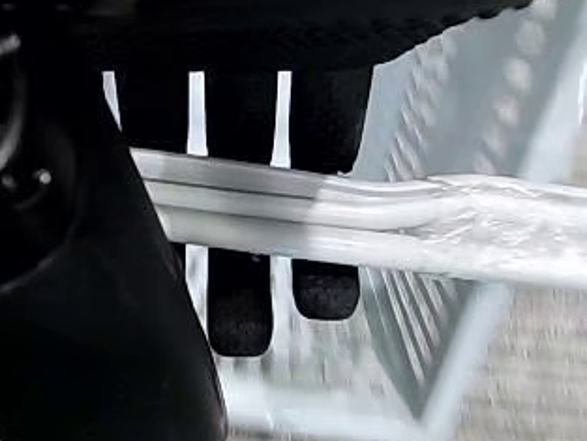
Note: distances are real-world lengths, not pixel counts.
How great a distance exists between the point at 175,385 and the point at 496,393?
617 millimetres

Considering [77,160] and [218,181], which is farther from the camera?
[218,181]

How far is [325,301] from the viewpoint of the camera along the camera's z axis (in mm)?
129

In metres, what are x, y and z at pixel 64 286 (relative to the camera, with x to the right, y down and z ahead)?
(-0.022, 0.006, 0.052)

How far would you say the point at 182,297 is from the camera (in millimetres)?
68

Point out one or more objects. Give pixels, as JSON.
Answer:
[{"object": "basket handle", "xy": [447, 220]}]

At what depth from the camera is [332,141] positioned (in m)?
0.115

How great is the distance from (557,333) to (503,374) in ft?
0.242

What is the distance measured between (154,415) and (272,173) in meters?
0.050

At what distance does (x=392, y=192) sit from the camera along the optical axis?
0.106 metres

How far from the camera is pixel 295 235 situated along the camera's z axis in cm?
10.4

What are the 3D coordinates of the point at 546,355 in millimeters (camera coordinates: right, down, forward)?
(259, 142, 639)

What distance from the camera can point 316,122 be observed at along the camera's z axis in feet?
0.364

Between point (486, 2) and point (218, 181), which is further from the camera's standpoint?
point (218, 181)

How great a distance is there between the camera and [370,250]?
0.106m

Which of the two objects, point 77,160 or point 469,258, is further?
point 469,258

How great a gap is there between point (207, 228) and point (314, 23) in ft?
0.152

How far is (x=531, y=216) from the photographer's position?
0.386 ft
